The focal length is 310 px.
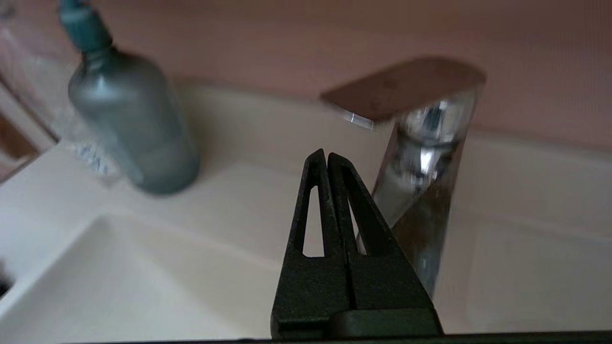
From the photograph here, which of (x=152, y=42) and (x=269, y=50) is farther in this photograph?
(x=152, y=42)

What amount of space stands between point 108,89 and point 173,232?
0.460 ft

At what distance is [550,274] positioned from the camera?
0.227m

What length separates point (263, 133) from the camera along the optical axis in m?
0.319

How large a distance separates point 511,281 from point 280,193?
0.674ft

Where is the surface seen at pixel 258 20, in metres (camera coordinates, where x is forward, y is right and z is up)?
(0.255, -0.041, 0.128)

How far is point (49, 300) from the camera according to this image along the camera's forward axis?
0.953 feet

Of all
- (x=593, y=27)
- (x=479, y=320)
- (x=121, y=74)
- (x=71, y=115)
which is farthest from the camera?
(x=71, y=115)

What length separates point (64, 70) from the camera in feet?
1.049

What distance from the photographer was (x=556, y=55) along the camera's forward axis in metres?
0.190

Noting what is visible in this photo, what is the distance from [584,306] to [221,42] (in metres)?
0.356

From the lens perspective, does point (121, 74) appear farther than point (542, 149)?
Yes

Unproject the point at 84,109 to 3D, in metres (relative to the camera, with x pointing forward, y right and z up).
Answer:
(0.263, -0.193, 0.056)

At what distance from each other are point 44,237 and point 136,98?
9.40 inches

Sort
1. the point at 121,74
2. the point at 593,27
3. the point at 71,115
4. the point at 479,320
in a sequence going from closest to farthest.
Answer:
1. the point at 593,27
2. the point at 479,320
3. the point at 121,74
4. the point at 71,115

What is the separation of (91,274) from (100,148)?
148 millimetres

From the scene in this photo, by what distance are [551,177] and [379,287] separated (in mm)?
231

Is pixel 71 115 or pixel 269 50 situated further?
pixel 71 115

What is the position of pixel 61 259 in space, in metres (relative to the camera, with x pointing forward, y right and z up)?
(0.297, -0.241, -0.085)

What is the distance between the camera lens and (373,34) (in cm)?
22.6

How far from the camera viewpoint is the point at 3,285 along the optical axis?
0.321m

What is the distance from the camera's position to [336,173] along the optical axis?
4.47 inches

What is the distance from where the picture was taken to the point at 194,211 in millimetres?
303
